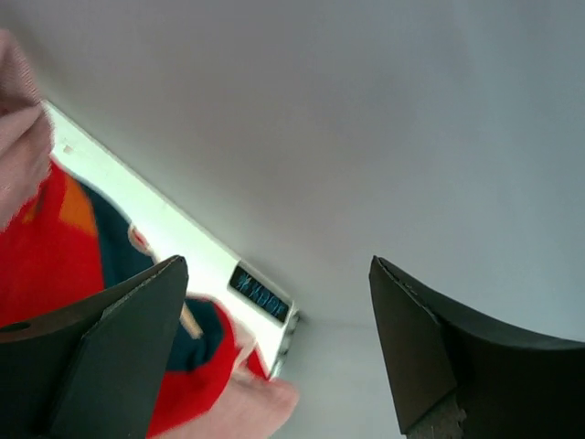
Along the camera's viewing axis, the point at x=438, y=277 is 33.6cm out.
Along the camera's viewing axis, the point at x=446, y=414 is 7.6cm out.
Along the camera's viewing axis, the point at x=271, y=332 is 45.5cm out.
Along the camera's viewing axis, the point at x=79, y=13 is 21.6cm out.
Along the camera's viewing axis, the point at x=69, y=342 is 7.2cm out.
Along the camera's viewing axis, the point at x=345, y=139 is 23.4cm out.
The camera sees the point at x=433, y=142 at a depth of 21.3cm.
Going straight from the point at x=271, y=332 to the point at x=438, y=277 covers 22.0cm.
